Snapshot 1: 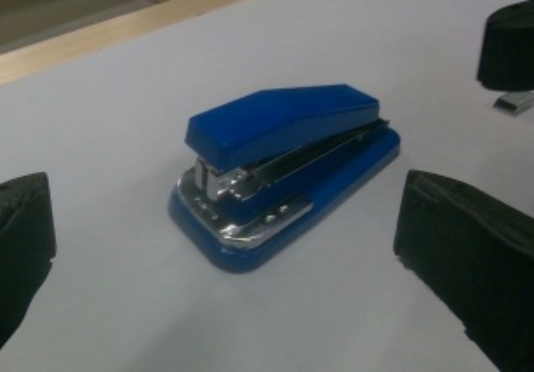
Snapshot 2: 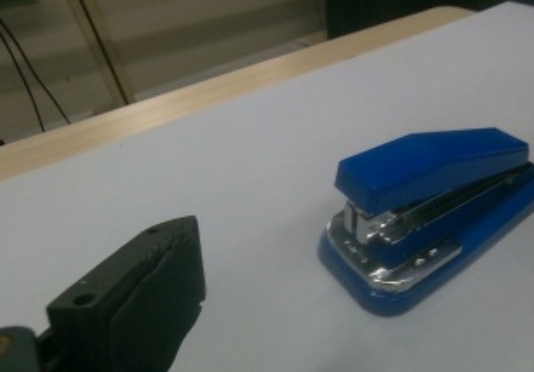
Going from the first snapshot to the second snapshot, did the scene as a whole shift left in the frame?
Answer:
no
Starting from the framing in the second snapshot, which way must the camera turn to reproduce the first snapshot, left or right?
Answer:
right
